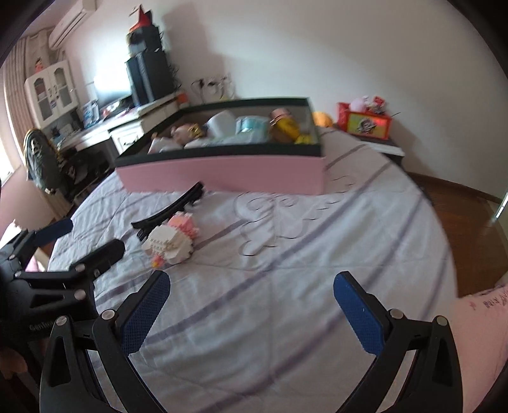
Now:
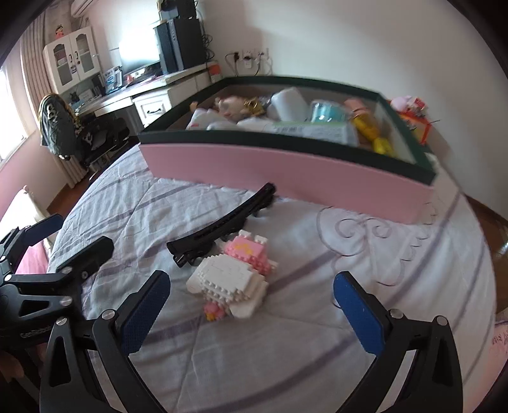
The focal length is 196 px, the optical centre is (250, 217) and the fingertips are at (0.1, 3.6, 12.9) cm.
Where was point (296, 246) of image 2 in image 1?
[216, 220]
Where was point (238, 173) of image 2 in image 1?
[182, 179]
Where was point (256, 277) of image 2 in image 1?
[180, 234]
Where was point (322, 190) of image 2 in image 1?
[240, 181]
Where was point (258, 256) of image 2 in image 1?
[185, 224]
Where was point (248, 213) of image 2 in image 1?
[184, 203]
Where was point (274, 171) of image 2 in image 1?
[202, 173]
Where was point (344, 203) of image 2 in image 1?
[258, 188]
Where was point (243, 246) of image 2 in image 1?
[176, 219]
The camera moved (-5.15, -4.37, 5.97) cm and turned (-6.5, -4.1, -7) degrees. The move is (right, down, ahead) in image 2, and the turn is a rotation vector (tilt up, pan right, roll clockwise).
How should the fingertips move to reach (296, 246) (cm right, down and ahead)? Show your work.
In image 1: (216, 220)
Lens distortion: small
Corrected for the turn = (216, 220) rotated by (6.5, 4.1, 7) degrees = (231, 195)
Shift in x = 231 - 296 = -65 px
Pixels from centre = 231 - 250 = -19 px
Depth = (focal length * move right - pixels from centre * move ahead) / shift = (196 * (-5.15) - (-19) * 5.97) / (-65) = (-1009.4 - (-113.43)) / (-65) = -895.97 / (-65) = 13.8 cm
Right of the camera = (x - centre x) * depth / focal length = (296 - 250) * 13.8 / 196 = 3.2 cm
Down from the camera = (y - centre y) * depth / focal length = (246 - 217) * 13.8 / 196 = 2.0 cm
From the fingertips = (right, down, depth) - fingertips = (3.2, 2.0, 13.8) - (0.1, 3.6, 12.9) = (3.1, -1.6, 0.9) cm
Between the fingers? maybe
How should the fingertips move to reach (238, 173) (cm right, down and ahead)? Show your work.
In image 1: (182, 179)
Lens distortion: too large to triangulate
Depth by eye ≈ 16.5 cm
Right of the camera = (x - centre x) * depth / focal length = (238 - 250) * 16.5 / 196 = -1.0 cm
Down from the camera = (y - centre y) * depth / focal length = (173 - 217) * 16.5 / 196 = -3.7 cm
From the fingertips = (right, down, depth) - fingertips = (-1.0, -3.7, 16.5) - (0.1, 3.6, 12.9) = (-1.1, -7.3, 3.6) cm
Between the fingers? no
